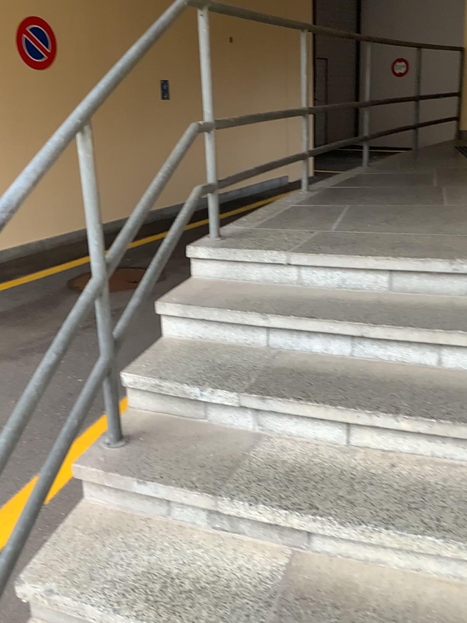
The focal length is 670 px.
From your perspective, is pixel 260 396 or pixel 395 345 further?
pixel 395 345

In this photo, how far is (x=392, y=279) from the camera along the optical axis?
8.06 ft

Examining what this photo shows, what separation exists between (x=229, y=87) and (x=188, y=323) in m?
1.24

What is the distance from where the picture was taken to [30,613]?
5.67 feet

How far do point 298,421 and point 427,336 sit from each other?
53 cm

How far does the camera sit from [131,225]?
2.06 m

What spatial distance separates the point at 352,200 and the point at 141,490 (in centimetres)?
230

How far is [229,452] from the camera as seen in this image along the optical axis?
6.55ft

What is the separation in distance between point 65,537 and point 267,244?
1307 millimetres

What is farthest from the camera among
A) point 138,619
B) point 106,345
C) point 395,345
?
point 395,345

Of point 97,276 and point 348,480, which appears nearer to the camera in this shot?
point 348,480

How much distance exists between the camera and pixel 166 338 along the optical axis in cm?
242

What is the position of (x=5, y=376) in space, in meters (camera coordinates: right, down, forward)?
(-1.31, 0.38, 3.87)

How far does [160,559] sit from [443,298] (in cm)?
128

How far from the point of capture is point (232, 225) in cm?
295

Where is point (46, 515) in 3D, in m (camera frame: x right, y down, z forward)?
(-0.52, 0.57, 1.90)

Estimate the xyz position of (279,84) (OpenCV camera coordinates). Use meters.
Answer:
(0.25, -1.25, 3.62)

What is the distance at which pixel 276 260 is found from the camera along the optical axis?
2.57 metres

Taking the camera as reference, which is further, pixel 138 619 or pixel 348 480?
pixel 348 480

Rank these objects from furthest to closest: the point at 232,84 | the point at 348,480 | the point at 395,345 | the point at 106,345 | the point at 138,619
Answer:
the point at 232,84, the point at 395,345, the point at 106,345, the point at 348,480, the point at 138,619

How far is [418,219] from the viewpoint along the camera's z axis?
3.07m

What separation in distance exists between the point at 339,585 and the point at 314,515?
172 millimetres

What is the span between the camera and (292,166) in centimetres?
371
